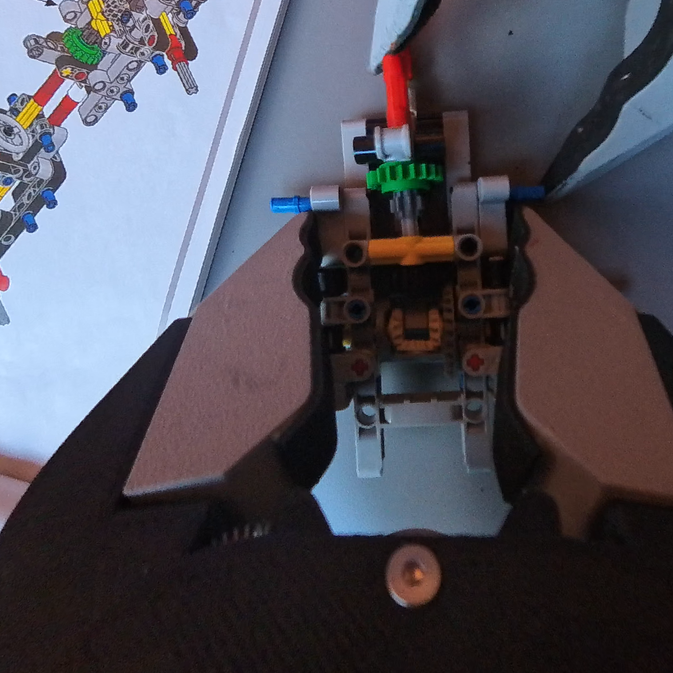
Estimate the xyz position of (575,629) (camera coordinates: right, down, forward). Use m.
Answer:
(0.024, 0.028, 0.048)

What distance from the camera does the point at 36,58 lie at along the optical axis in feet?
0.521

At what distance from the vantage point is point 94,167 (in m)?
0.161

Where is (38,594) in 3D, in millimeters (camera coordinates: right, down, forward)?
(-32, 27, 65)

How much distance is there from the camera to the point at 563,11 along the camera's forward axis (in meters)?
0.123

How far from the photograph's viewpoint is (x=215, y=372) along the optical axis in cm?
8.6

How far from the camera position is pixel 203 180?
156 mm

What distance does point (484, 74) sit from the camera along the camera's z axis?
0.133 metres

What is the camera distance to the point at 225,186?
0.155 meters

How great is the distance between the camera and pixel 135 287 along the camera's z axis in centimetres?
16.7

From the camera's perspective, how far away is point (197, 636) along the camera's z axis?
55 millimetres

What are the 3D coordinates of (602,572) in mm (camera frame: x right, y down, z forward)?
(29, 25, 51)
